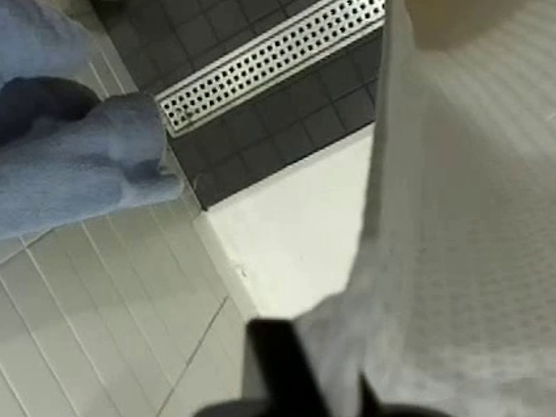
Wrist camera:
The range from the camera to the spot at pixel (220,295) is 143 centimetres.
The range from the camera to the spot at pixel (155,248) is 128 centimetres.
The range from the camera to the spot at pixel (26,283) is 91 centimetres.
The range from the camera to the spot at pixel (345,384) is 14 centimetres.
